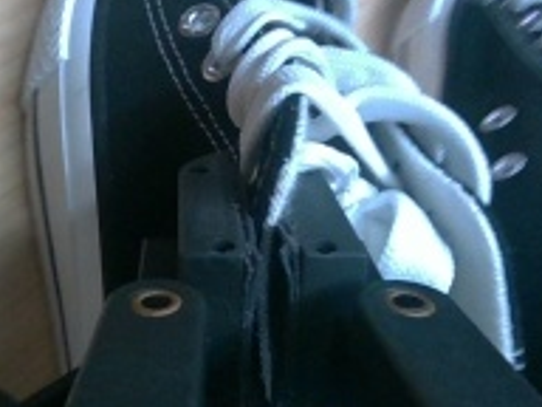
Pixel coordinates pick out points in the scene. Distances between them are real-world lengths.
### From the spot at (x=518, y=168), how far is the spot at (x=436, y=1)? Reply in plain English.
approx 0.099 m

### Depth check: which is nearer the camera, the spot at (x=224, y=168) or the spot at (x=128, y=24)? Reply in plain English.
The spot at (x=224, y=168) is closer.

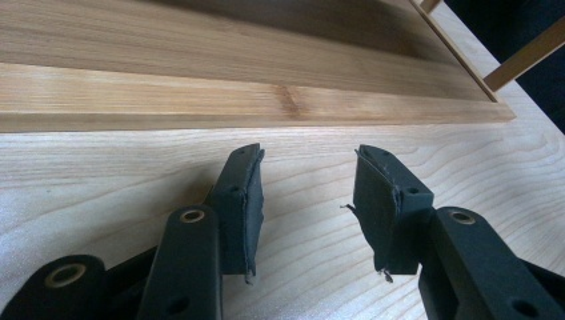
### From the spot at (x=455, y=104), how far is the spot at (x=204, y=100)? Reply in plain English.
approx 0.221 m

### Depth check: which is nearer the camera, the spot at (x=183, y=266) or the spot at (x=64, y=35)? Reply in plain English.
The spot at (x=183, y=266) is closer.

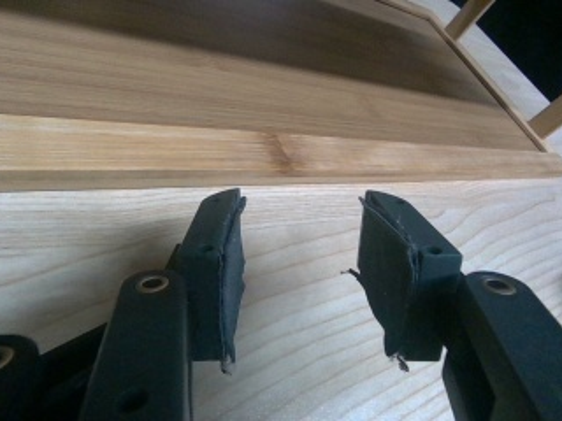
### From the spot at (x=187, y=246), how far is the spot at (x=230, y=286)? Reply in plain English.
approx 0.014 m

### Depth check: which is nearer the camera, the spot at (x=294, y=156) or the spot at (x=389, y=276)? Reply in plain English.
The spot at (x=389, y=276) is closer.

